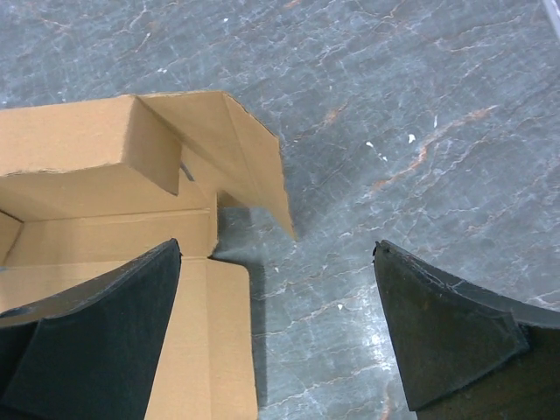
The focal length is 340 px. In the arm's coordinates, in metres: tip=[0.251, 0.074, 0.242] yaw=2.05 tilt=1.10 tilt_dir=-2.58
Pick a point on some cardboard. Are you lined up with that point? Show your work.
Cardboard: at (98, 188)
Going straight down, the gripper lands at: (310, 269)
Error right in the picture ~ -0.209 m
Error up in the picture ~ 0.078 m
Picture right, in the arm's axes = (cos(yaw), sin(yaw)) = (cos(2.05), sin(2.05)) = (-0.461, 0.887)
Picture up, in the arm's axes = (-sin(yaw), cos(yaw)) = (-0.887, -0.461)
Move = error right * picture right + error up * picture up = -0.209 * (-0.461, 0.887) + 0.078 * (-0.887, -0.461) = (0.027, -0.221) m
Goal = tip + move = (0.251, 0.074) + (0.027, -0.221) = (0.278, -0.147) m
Distance to move = sqrt(0.027**2 + (-0.221)**2) = 0.223 m
Lined up (within 0.02 m)? 0.223 >= 0.02, so no
